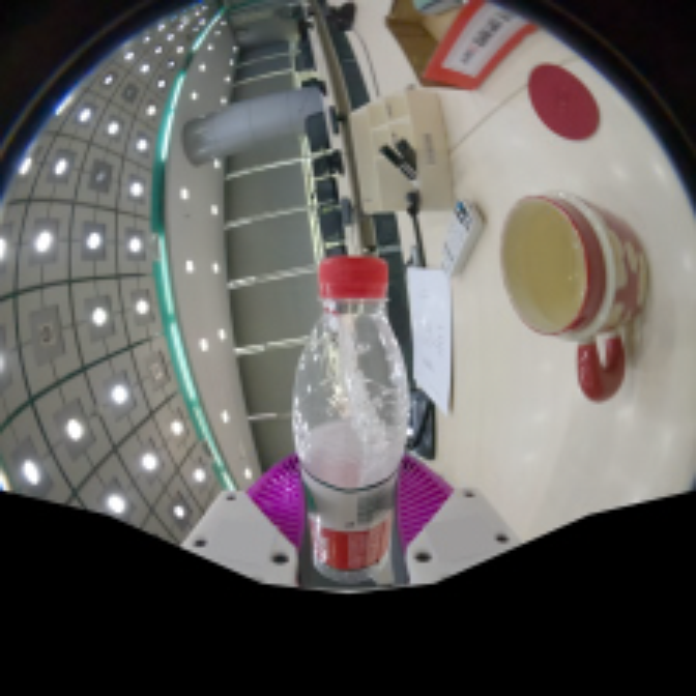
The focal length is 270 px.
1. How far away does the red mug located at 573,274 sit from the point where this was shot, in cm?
~9.2 cm.
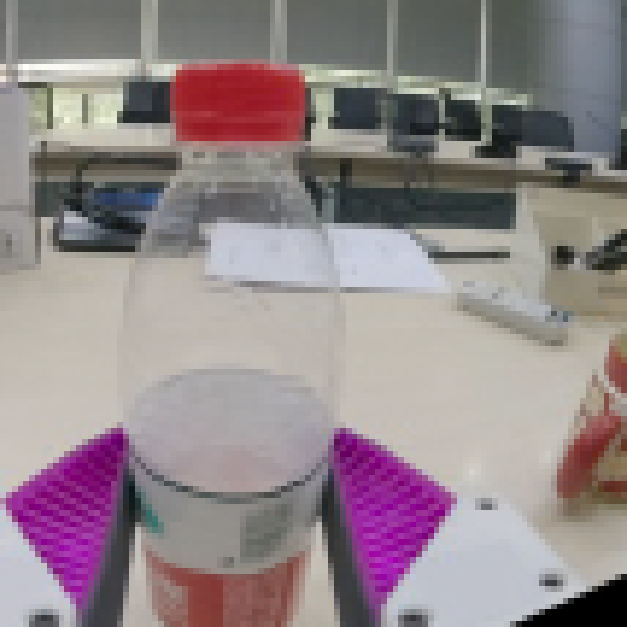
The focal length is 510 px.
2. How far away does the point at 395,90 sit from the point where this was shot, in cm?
~531.3 cm.
